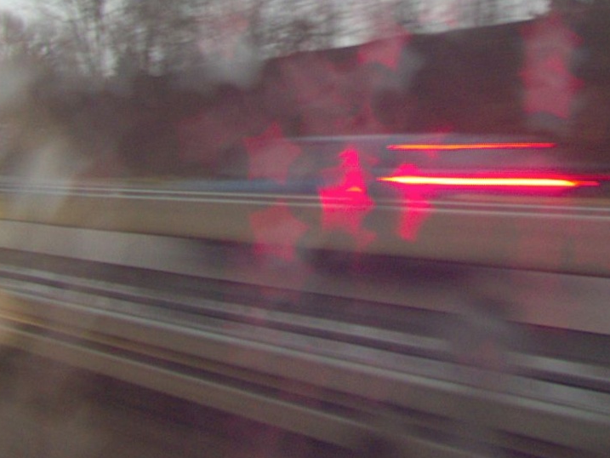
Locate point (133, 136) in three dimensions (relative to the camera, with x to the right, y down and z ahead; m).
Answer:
(-7.50, -3.94, 37.17)

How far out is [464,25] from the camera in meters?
24.0

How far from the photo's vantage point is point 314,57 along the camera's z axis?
36276mm

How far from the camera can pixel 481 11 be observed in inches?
1109

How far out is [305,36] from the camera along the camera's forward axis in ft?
111

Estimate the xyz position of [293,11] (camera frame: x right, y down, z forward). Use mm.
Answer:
(-502, -8814, 34704)

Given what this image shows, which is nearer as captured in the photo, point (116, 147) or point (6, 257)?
point (6, 257)

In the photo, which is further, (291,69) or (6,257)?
(291,69)

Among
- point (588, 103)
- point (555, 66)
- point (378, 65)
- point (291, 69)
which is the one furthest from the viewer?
point (291, 69)

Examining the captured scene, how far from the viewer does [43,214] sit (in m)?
4.74

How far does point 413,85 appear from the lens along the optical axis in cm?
2856

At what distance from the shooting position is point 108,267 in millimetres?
10227

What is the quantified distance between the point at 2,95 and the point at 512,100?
55253 millimetres

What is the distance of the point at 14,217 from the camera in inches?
195

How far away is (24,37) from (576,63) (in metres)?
57.1

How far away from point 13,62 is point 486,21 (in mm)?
52794

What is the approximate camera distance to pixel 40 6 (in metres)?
42.5

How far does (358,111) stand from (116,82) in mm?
18146

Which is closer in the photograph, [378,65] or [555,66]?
[555,66]

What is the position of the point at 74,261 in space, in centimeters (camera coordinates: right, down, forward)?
(-287, 38, 1078)

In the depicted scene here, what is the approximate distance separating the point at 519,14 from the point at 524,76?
5.80m

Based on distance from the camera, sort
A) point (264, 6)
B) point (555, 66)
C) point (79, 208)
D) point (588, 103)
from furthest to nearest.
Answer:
1. point (264, 6)
2. point (555, 66)
3. point (588, 103)
4. point (79, 208)

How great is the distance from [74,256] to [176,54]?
1146 inches
